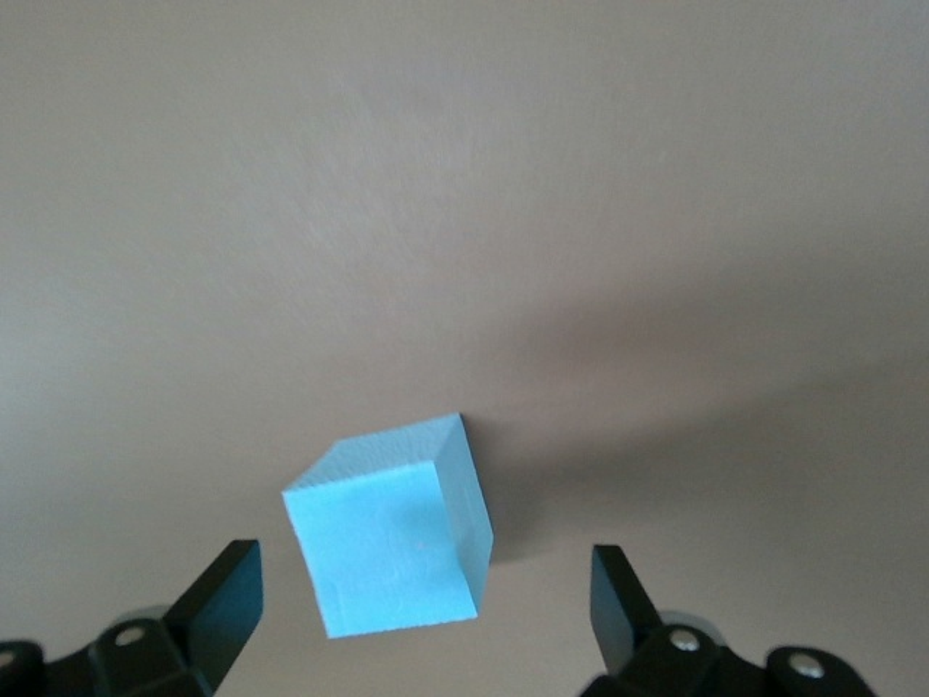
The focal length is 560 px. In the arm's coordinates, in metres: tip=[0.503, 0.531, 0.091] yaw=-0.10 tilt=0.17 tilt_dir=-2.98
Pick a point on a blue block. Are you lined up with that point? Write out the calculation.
Blue block: pixel (388, 511)
Spot straight below the gripper: (450, 509)
Gap right in the image ~ -0.020 m
Gap up in the image ~ 0.001 m
Image right, in the arm's axes = (cos(yaw), sin(yaw)) = (cos(-0.10), sin(-0.10)) = (0.995, -0.100)
Image up, in the arm's axes = (-sin(yaw), cos(yaw)) = (0.100, 0.995)
Move = gap right * image right + gap up * image up = -0.020 * (0.995, -0.100) + 0.001 * (0.100, 0.995) = (-0.020, 0.003) m
Target = tip + move = (0.503, 0.531) + (-0.020, 0.003) = (0.483, 0.534) m
Length of the move = sqrt((-0.020)**2 + 0.003**2) = 0.02022 m
Lined up (within 0.02 m)? 0.02022 >= 0.02, so no
